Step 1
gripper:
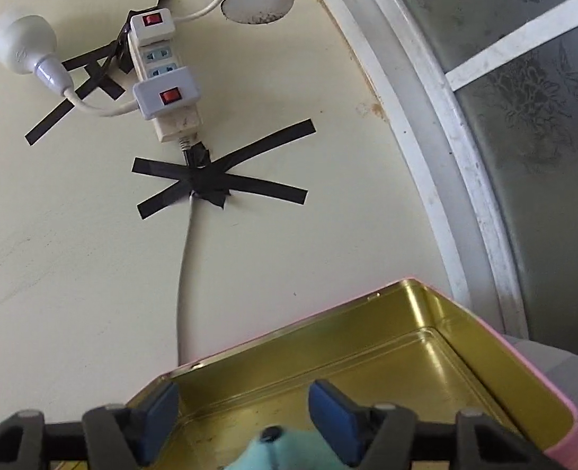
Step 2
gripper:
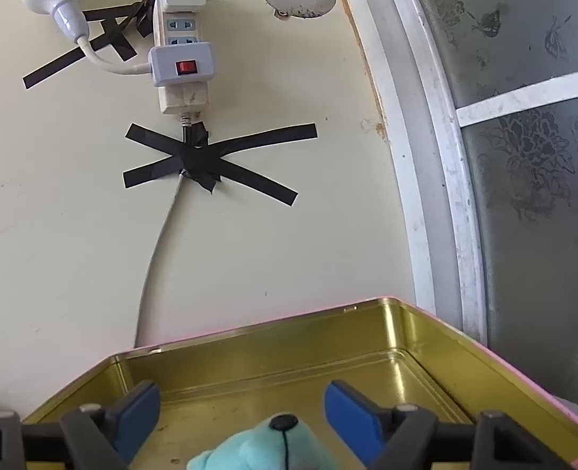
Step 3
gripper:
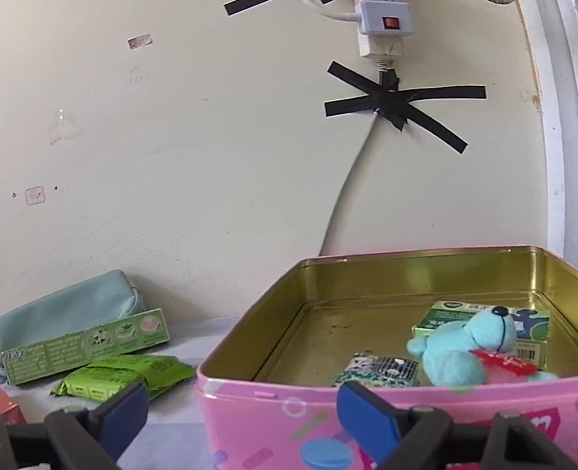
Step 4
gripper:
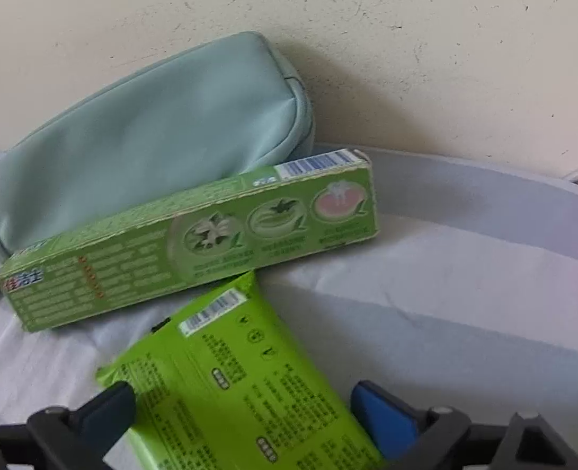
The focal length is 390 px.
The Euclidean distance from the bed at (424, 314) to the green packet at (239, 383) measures 8.8 centimeters.
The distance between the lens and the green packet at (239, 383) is 12.0 centimeters.
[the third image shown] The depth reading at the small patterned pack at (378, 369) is 27.3 centimeters.
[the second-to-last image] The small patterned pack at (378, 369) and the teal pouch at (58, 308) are 39.7 centimeters apart.
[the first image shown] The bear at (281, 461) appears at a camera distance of 15.2 centimeters.
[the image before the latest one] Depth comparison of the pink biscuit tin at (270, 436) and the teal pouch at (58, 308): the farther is the teal pouch.
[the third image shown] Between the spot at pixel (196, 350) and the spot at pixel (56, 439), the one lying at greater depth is the spot at pixel (196, 350).
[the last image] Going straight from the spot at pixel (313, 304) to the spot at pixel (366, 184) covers 6.0 centimeters.
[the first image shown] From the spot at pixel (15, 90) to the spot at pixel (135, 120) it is 18.7 centimeters.
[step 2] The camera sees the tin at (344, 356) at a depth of 38.7 centimeters.
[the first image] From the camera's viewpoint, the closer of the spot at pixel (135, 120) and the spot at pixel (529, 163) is the spot at pixel (529, 163).
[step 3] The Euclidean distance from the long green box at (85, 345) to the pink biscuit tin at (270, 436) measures 28.5 centimeters.
